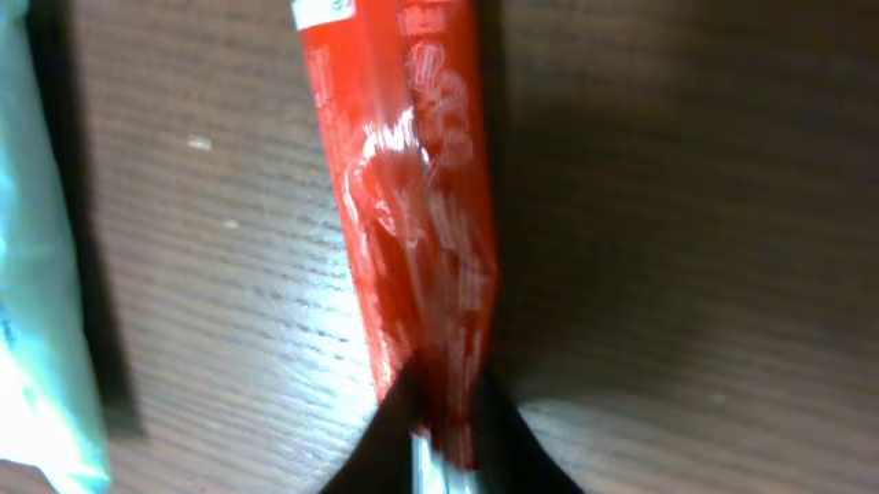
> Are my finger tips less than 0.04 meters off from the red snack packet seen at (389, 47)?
No.
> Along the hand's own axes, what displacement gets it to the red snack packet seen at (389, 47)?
0.008 meters to the left, 0.070 meters up, 0.010 meters forward.
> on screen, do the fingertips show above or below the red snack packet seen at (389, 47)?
Below.
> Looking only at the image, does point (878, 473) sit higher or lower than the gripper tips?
Lower.
